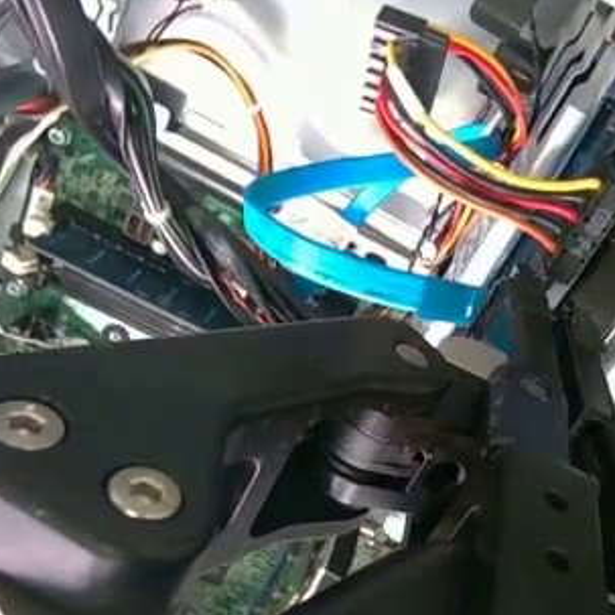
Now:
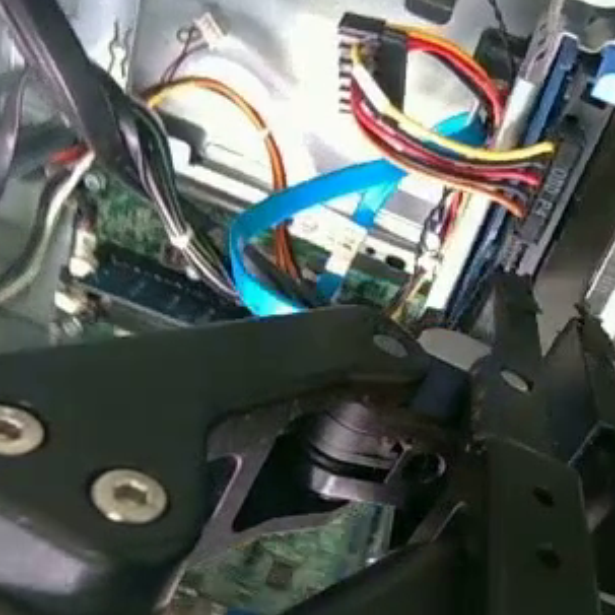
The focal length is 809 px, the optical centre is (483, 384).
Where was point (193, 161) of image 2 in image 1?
[171, 128]
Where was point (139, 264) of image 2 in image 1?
[99, 231]
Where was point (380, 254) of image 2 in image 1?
[361, 251]
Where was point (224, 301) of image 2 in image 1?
[188, 282]
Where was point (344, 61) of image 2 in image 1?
[375, 57]
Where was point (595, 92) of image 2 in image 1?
out of view
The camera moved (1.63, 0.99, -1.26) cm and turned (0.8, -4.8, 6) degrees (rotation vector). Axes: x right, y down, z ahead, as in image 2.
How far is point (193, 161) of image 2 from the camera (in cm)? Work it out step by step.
Match in image 1: (171, 128)
Lens distortion: small
Corrected for the turn = (171, 128) rotated by (-0.8, 4.8, -6) degrees = (224, 177)
Parallax in x = 224 - 193 = 31 px
Pixels from centre = 224 - 483 = -259 px
Depth = (focal length * move right - pixels from centre * move ahead) / parallax = (809 * 1.63 - (-259) * (-1.26)) / 31 = (1318.67 - 326.34) / 31 = 992.33 / 31 = 32.0 cm
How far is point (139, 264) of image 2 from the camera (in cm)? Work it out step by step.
Match in image 1: (99, 231)
Lens distortion: small
Corrected for the turn = (99, 231) rotated by (-0.8, 4.8, -6) degrees = (167, 284)
Parallax in x = 167 - 139 = 28 px
Pixels from centre = 167 - 483 = -316 px
Depth = (focal length * move right - pixels from centre * move ahead) / parallax = (809 * 1.63 - (-316) * (-1.26)) / 28 = (1318.67 - 398.16) / 28 = 920.51 / 28 = 32.9 cm
